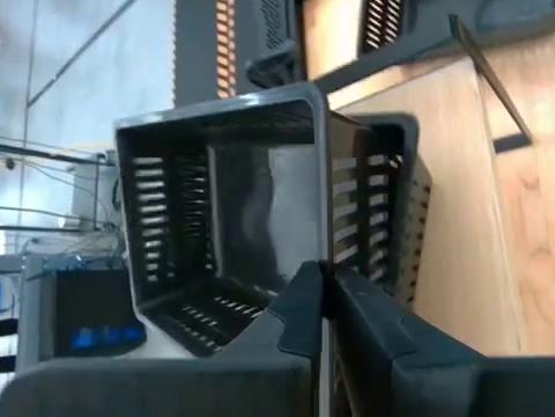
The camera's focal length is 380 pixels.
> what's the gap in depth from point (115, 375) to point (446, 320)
It's 11.8 cm farther away.
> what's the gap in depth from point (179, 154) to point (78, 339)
It's 165.6 cm farther away.
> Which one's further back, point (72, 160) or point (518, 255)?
The farther one is point (72, 160).
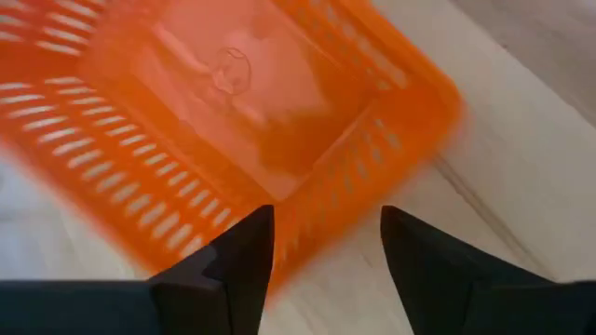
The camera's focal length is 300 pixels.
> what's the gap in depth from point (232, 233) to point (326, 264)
It's 6.3 cm farther away.
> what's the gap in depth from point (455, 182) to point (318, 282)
It's 2.5 cm farther away.
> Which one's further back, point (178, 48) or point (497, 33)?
The farther one is point (178, 48).
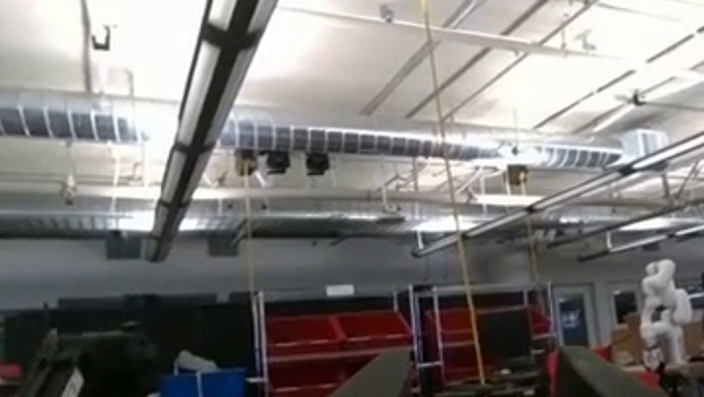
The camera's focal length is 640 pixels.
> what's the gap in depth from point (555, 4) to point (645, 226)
It's 187.3 cm farther away.
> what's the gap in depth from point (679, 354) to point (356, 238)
It's 207.1 cm farther away.
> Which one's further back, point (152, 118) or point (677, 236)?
The farther one is point (677, 236).
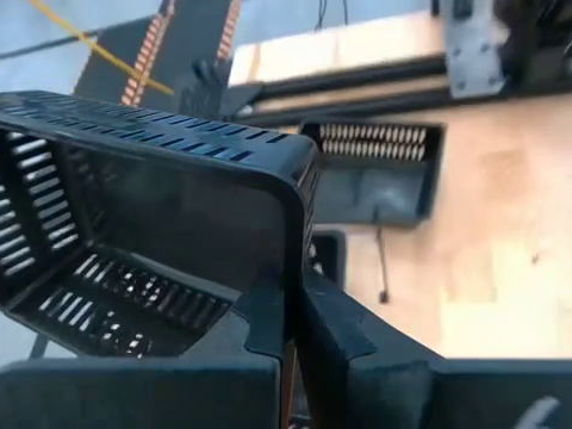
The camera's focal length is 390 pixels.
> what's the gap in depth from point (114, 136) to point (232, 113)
It's 41.5 cm farther away.
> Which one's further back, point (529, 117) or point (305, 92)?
The farther one is point (305, 92).
